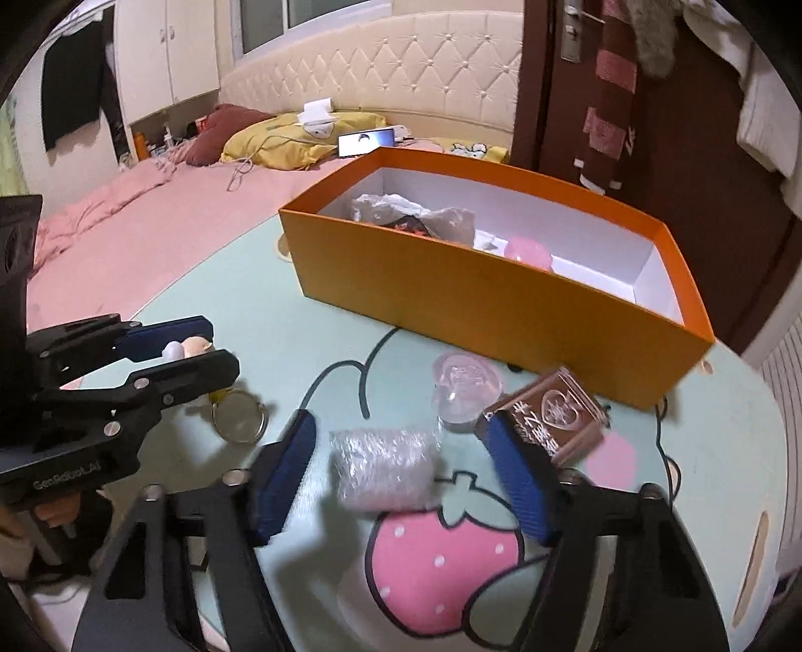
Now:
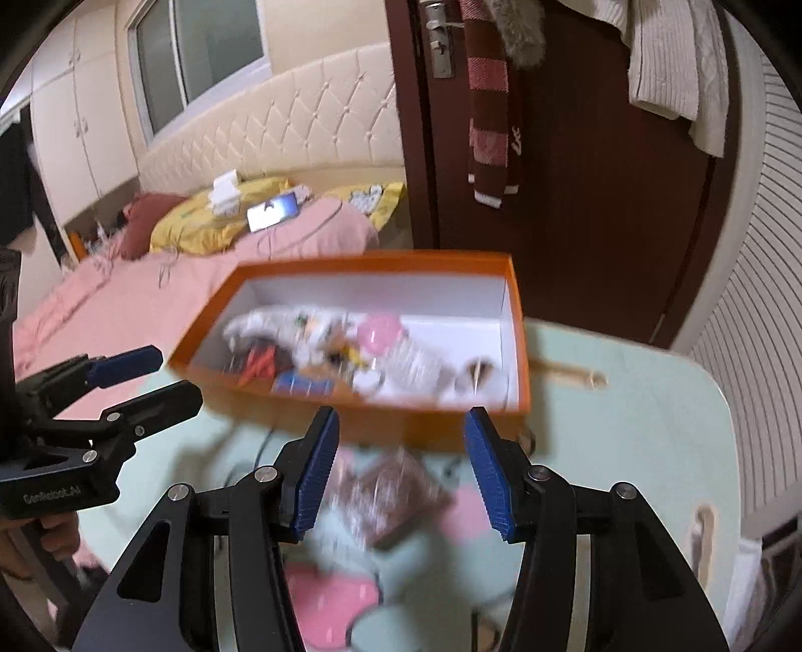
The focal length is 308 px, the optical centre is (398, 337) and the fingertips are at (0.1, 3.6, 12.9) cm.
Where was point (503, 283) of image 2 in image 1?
[650, 245]
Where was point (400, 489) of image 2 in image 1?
[573, 407]
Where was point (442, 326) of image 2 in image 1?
[582, 268]
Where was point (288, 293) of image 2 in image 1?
[420, 191]
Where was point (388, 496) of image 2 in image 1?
[557, 414]
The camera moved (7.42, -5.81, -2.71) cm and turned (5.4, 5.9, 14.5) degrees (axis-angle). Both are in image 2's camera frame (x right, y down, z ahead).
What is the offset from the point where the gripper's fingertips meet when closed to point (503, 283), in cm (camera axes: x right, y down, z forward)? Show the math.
In image 1: (650, 245)
Lens distortion: too large to triangulate
Estimated depth ~ 22.2 cm
Right of the camera ~ 8.0 cm
Down from the camera ~ -4.1 cm
Offset = (right, down, depth) - fingertips = (8.0, -4.1, 22.2) - (0.1, 3.6, 12.9) = (7.9, -7.7, 9.3) cm
Would closing now pinch that exact spot? no
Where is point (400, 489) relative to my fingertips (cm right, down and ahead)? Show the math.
In image 1: (573, 407)
Lens distortion: too large to triangulate
Estimated depth ~ 15.5 cm
Right of the camera ~ 0.1 cm
Down from the camera ~ 8.3 cm
Offset = (right, down, depth) - fingertips = (0.1, 8.3, 15.5) - (0.1, 3.6, 12.9) = (0.0, 4.7, 2.6) cm
Would closing now pinch that exact spot? no
